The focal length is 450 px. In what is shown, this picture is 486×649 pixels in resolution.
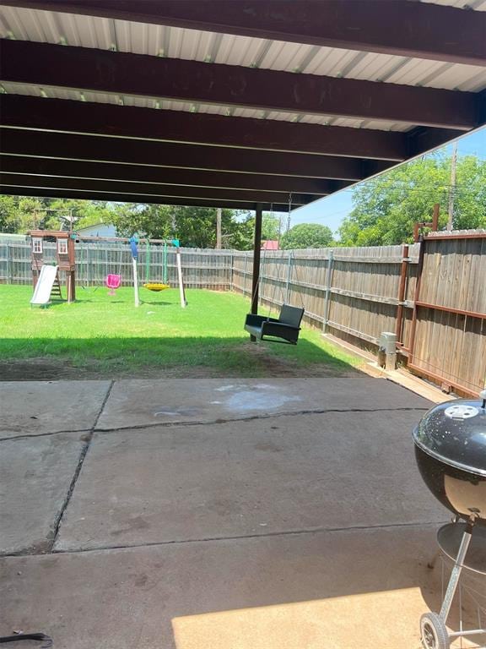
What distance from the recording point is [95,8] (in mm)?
2160

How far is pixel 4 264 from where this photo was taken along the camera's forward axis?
18.1 m

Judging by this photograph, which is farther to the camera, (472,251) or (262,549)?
(472,251)

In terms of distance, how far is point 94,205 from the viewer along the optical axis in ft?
136

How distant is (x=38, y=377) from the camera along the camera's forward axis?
18.9 ft

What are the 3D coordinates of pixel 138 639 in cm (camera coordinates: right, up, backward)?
(-41, -122, -175)

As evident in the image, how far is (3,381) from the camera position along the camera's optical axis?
538 centimetres

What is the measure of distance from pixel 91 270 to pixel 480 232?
53.9 ft

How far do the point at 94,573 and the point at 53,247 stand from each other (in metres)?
18.3

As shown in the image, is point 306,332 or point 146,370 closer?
point 146,370

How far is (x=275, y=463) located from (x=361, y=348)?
537cm

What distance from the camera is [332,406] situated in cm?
475

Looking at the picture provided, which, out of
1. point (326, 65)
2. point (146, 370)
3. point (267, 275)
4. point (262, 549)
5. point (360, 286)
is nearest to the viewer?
point (262, 549)

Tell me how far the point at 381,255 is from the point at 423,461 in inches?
240

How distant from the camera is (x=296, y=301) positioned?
1178 centimetres

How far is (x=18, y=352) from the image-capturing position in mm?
7043

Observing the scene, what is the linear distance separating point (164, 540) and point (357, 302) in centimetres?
678

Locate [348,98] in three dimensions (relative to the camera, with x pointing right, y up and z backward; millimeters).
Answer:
(831, 1786, -3557)

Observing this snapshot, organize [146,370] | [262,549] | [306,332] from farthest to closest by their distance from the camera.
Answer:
[306,332]
[146,370]
[262,549]

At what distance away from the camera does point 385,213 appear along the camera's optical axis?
103 ft

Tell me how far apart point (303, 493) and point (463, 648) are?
1.26 metres

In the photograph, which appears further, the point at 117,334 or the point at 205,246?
the point at 205,246

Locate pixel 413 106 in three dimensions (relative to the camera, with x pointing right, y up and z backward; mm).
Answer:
(1370, 1751, -3621)
